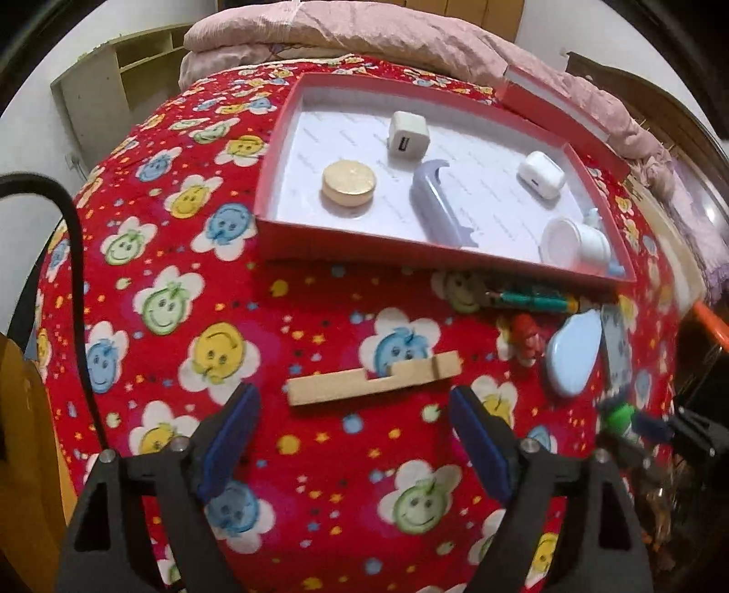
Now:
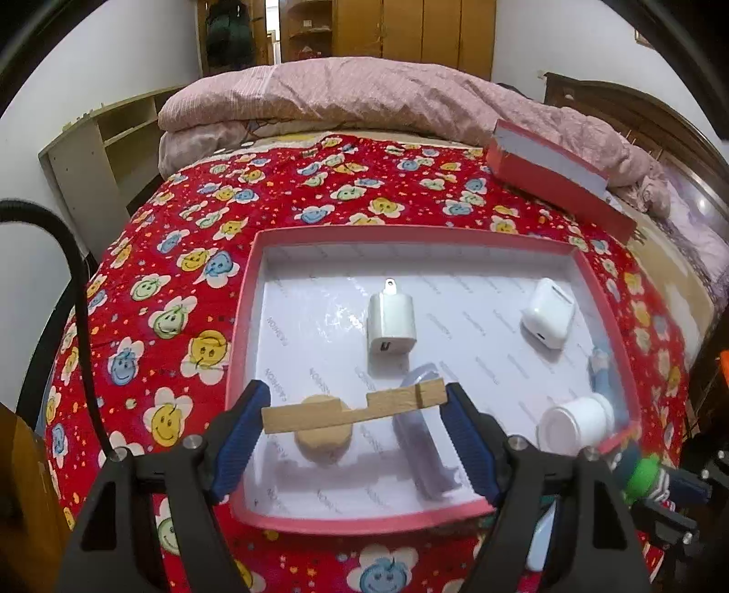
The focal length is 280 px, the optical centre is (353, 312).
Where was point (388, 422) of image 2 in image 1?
[407, 198]
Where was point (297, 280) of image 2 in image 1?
[330, 112]
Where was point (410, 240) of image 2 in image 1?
[425, 98]
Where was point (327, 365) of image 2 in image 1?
[354, 156]
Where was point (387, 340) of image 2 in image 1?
[406, 136]
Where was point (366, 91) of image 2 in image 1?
[388, 28]
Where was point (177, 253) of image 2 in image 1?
[214, 107]
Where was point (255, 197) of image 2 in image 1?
[287, 83]
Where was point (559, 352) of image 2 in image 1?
[553, 204]
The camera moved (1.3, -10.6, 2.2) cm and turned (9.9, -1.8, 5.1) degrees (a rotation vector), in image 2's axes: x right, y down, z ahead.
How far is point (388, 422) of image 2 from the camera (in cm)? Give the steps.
In image 1: (407, 198)
Lens distortion: too large to triangulate
Depth by eye ≈ 14.6 cm
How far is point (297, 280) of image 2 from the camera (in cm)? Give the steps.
In image 1: (330, 112)
Lens distortion: too large to triangulate
Depth by eye ≈ 19.2 cm
